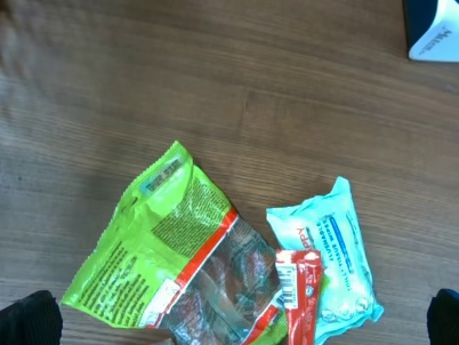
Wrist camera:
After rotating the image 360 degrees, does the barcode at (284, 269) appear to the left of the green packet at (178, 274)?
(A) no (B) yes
A

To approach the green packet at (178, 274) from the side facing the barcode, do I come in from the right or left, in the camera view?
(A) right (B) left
A

